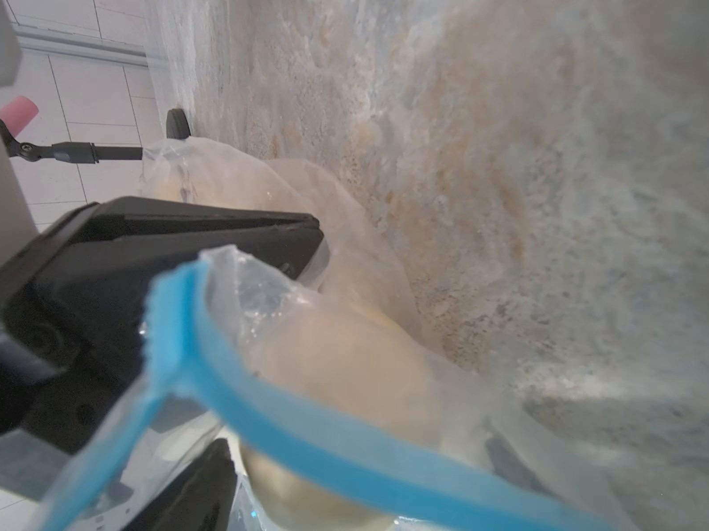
Ranking point <592, 266> and point <284, 140> by depth, the farther comes out as point <284, 140>.
Point <592, 266> and point <516, 133> sit about 38 mm from each other.
The z-distance from the camera to point <516, 133> is 83 mm.
Relative to the camera, point <679, 421> sits at a depth of 64 mm.
Point <604, 222> has a depth from the camera of 70 mm.
